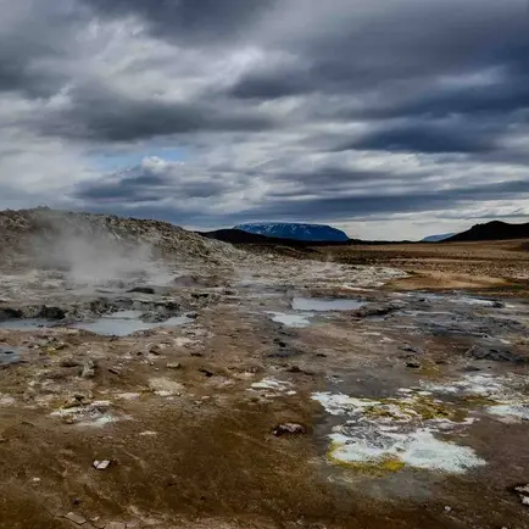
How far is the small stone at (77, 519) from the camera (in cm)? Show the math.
Opposite edges: (66, 513), (85, 523)
True span ≈ 20.4 cm
Span in the image = √((85 - 66)² + (523 - 513)²) = 21 px
Focal length ≈ 550 px
Distance = focal length × true span / span in the image = 550 × 20.4 / 21 = 534.3 cm
